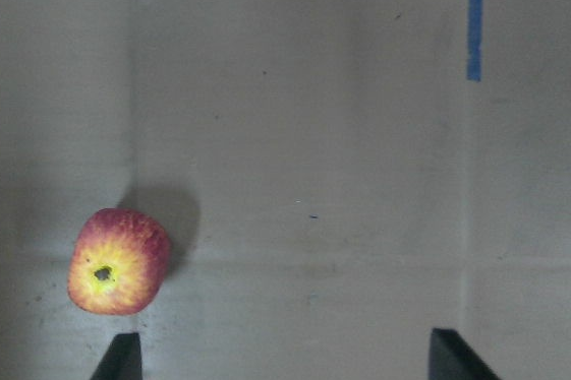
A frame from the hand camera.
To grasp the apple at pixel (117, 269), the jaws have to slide left.
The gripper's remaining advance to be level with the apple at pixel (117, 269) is 13.1 cm.
